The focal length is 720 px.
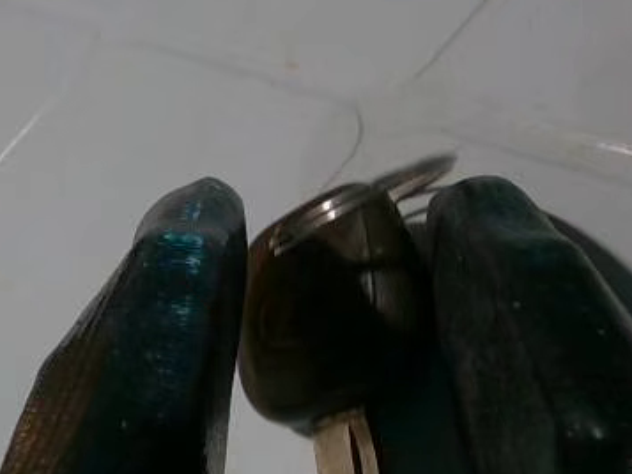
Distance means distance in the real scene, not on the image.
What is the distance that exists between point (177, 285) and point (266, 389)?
0.130 feet

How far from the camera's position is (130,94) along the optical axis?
180 mm

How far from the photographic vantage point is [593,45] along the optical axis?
112 millimetres

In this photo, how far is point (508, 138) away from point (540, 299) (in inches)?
1.52

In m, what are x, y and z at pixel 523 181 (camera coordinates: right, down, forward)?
(0.030, -0.008, 0.107)

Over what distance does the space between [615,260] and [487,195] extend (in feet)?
0.060

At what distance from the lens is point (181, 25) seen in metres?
0.183

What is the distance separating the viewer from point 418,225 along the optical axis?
0.371 feet

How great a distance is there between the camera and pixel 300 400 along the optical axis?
4.18 inches

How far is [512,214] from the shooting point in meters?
0.099

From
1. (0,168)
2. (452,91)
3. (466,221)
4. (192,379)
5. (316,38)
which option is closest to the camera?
(192,379)

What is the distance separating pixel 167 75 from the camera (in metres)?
0.174

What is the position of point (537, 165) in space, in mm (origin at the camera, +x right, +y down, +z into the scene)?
(32, -11, 107)

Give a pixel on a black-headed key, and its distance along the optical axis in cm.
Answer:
(335, 322), 10.6 cm

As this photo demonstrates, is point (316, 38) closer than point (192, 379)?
No

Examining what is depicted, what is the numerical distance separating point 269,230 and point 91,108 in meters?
0.091

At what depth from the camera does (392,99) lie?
0.423 ft

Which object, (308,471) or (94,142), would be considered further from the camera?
(94,142)
